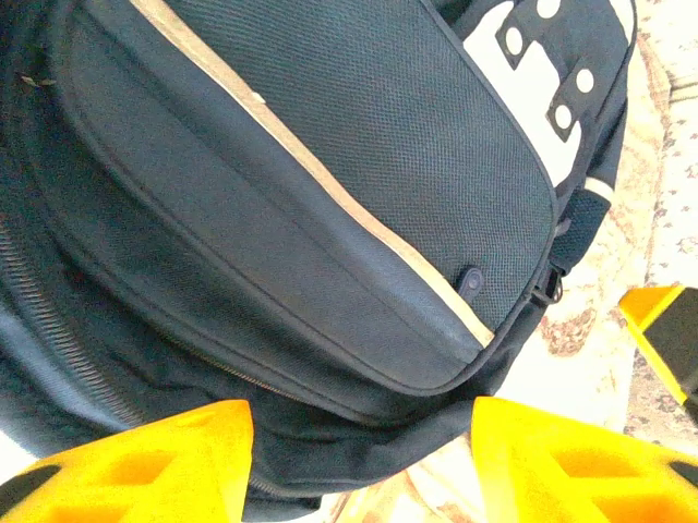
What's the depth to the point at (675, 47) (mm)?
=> About 595 mm
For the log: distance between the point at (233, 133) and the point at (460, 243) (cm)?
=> About 12.4 cm
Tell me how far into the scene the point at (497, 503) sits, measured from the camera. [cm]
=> About 7.8 cm
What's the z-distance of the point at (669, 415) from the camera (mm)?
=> About 575 mm
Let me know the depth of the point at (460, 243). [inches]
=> About 8.7 in
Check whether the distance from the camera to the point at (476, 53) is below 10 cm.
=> No
